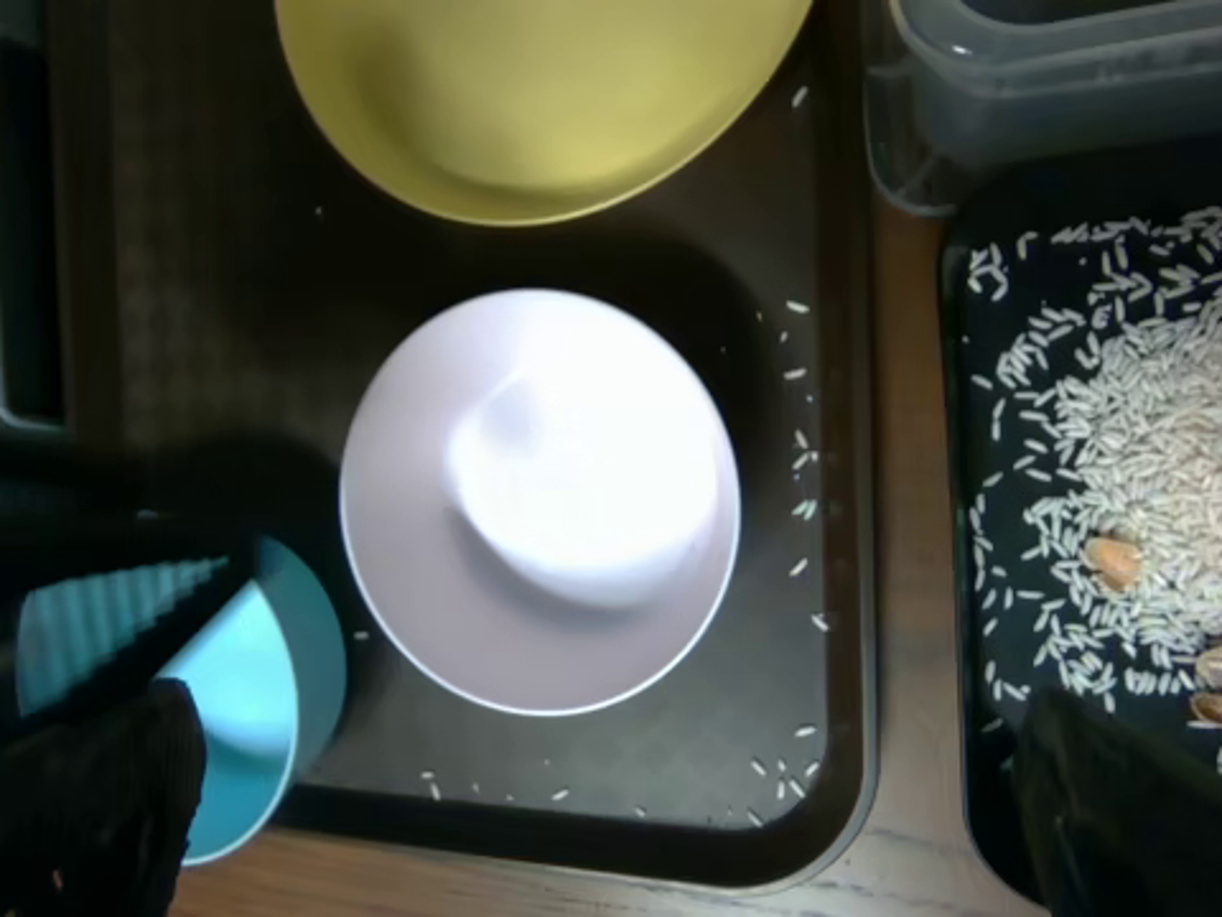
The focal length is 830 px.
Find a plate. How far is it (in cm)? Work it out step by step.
Position in the image: (546, 635)
Endpoints: (540, 291), (540, 714)
Span in pixels = 714 − 291 = 423 px
Physical span ≈ 12.5 cm
Distance from the camera = focal length × physical span / span in pixels = 830 × 12.5 / 423 = 24.5 cm
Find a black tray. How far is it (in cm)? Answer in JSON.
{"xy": [253, 271], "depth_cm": 30.9}
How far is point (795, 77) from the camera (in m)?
0.248
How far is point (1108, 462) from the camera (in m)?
0.228
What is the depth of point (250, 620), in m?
0.313
